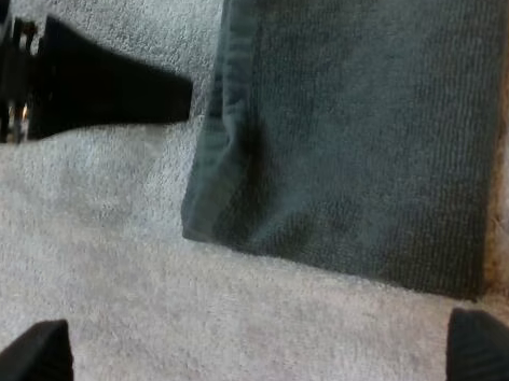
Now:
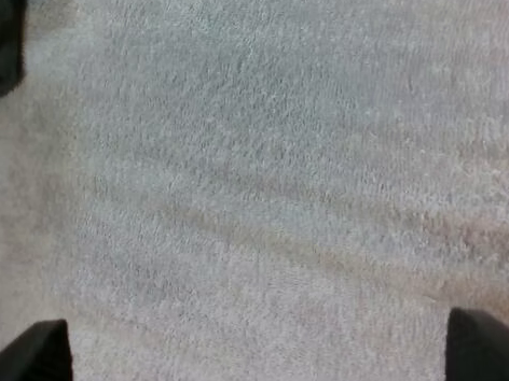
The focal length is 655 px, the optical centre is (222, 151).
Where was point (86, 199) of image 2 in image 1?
[14, 234]
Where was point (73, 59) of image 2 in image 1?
out of view
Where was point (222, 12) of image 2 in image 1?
[143, 31]
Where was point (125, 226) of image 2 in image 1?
[56, 260]
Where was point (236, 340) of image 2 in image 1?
[179, 372]
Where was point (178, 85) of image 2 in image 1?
hidden
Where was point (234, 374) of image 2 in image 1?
out of view
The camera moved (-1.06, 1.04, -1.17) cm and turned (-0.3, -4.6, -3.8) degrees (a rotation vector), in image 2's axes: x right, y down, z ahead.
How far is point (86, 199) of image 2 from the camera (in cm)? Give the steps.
Same point in image 1: (14, 234)
Lens distortion: small
Corrected for the turn = (14, 234) rotated by (0.3, 4.6, 3.8) degrees = (66, 217)
Shift in x = 66 - 86 = -20 px
Pixels from centre = 66 - 222 = -156 px
Depth = (focal length * move right - pixels from centre * move ahead) / shift = (655 * (-1.06) - (-156) * (-1.17)) / (-20) = (-694.3 - 182.52) / (-20) = -876.82 / (-20) = 43.8 cm
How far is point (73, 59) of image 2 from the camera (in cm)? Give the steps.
Same point in image 1: out of view, so can't triangulate
Depth ~ 46.9 cm
